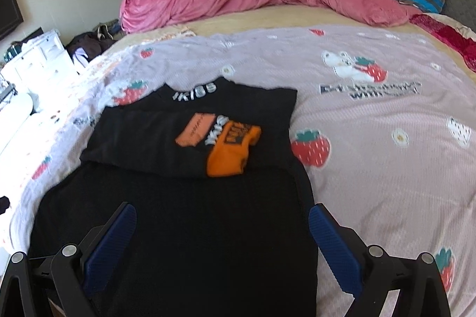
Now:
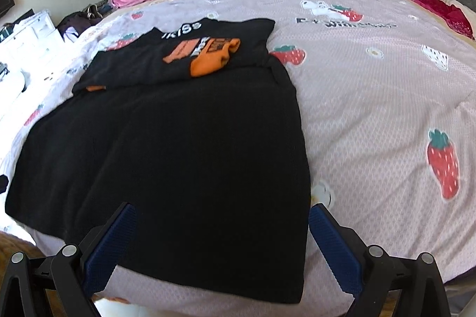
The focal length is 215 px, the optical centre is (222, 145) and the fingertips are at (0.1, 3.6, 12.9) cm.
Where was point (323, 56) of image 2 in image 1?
[348, 148]
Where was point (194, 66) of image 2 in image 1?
[211, 163]
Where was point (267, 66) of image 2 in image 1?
[290, 175]
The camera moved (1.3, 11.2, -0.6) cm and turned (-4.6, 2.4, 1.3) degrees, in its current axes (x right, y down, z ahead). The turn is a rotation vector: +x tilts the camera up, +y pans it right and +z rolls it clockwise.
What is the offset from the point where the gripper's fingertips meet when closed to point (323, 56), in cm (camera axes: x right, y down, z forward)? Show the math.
In image 1: (348, 148)
Lens distortion: too large to triangulate
Depth ≈ 26.9 cm
Right of the camera ≈ 14.7 cm
Down from the camera ≈ -13.1 cm
From the fingertips = (right, down, depth) - fingertips = (14.7, -13.1, 26.9) - (0.1, 3.6, 12.9) = (14.6, -16.7, 14.0) cm
Would closing now pinch that exact spot? no
